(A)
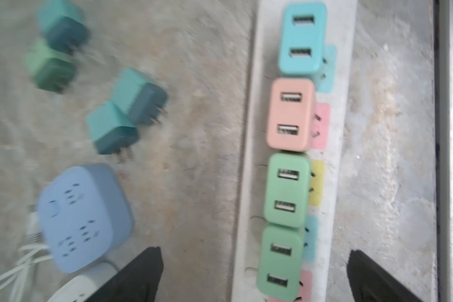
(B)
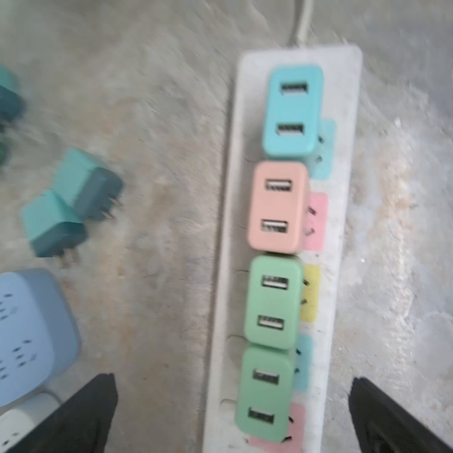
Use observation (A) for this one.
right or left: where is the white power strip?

Right.

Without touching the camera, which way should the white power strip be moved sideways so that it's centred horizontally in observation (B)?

Left.

